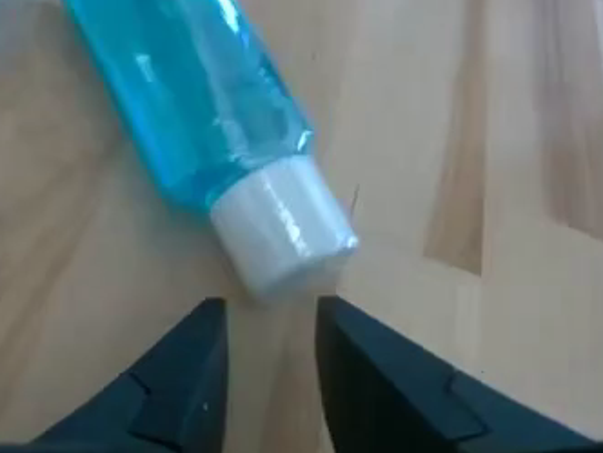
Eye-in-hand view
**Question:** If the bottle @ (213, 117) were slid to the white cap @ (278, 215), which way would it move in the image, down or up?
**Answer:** down

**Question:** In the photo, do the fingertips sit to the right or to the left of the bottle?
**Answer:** right

